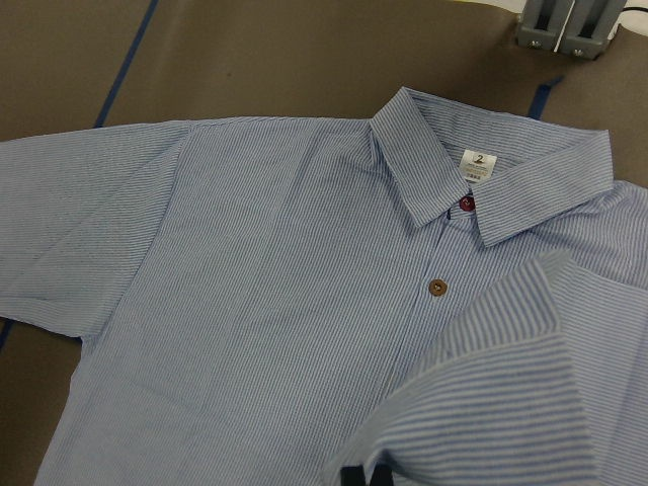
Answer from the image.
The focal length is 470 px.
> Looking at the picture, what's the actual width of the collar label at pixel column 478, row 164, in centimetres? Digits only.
2.6
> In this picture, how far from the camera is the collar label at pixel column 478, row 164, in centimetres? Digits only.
37.8
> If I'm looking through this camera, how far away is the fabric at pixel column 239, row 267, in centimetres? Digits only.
41.0
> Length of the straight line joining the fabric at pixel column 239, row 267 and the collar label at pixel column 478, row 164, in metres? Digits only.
0.219
